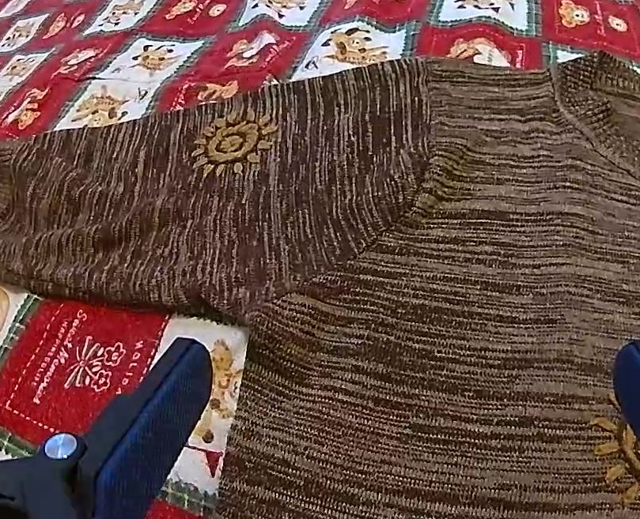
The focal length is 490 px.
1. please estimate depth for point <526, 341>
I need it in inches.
7 in
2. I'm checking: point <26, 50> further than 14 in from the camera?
Yes
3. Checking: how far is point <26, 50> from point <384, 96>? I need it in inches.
17 in
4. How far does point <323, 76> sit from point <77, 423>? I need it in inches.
10 in
